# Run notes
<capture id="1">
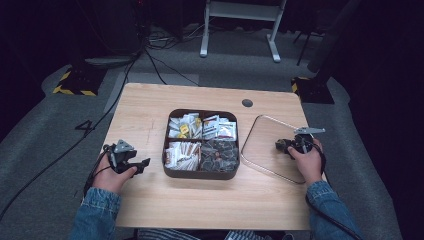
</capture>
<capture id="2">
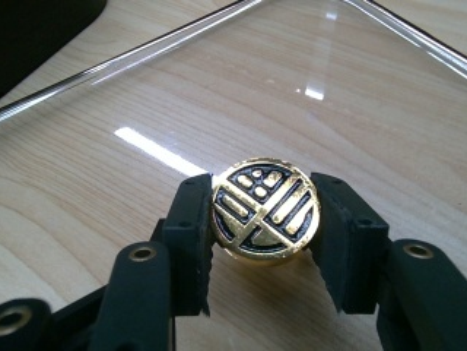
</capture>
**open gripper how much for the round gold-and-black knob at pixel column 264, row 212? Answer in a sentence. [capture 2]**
The span of the round gold-and-black knob at pixel column 264, row 212 from edge to edge is 2.7cm.

